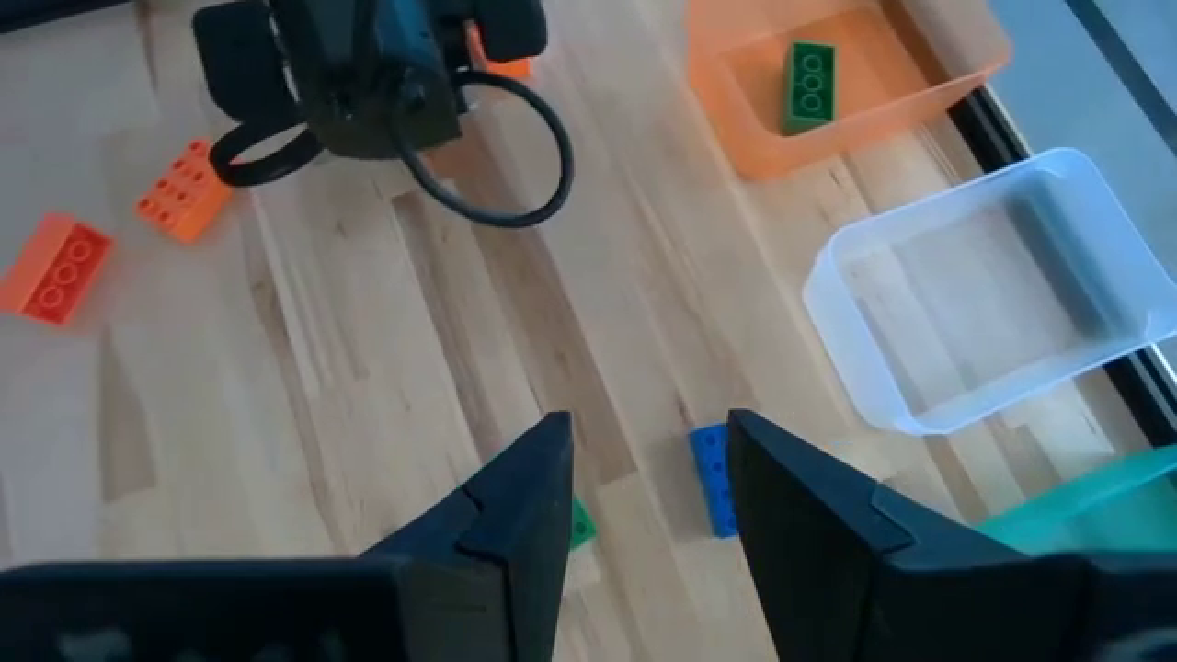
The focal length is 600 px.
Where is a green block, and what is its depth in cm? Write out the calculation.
Location: (811, 89)
Edge pixels: (786, 89), (834, 89)
Size in pixels = 834 − 786 = 48 px
Actual size ≈ 3.5 cm
Depth = focal length × actual size / size in pixels = 600 × 3.5 / 48 = 43.8 cm
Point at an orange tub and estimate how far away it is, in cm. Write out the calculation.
Location: (922, 46)
Edge pixels: (694, 89), (973, 89)
Size in pixels = 973 − 694 = 279 px
Actual size ≈ 19.0 cm
Depth = focal length × actual size / size in pixels = 600 × 19.0 / 279 = 40.9 cm
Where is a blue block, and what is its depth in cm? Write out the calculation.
Location: (708, 438)
Edge pixels: (707, 427), (719, 536)
Size in pixels = √((719 − 707)² + (536 − 427)²) = 110 px
Actual size ≈ 6.4 cm
Depth = focal length × actual size / size in pixels = 600 × 6.4 / 110 = 34.9 cm
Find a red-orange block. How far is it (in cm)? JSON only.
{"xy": [181, 205], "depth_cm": 37.1}
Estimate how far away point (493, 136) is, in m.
0.419
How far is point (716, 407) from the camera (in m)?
0.379
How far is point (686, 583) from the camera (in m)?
0.351
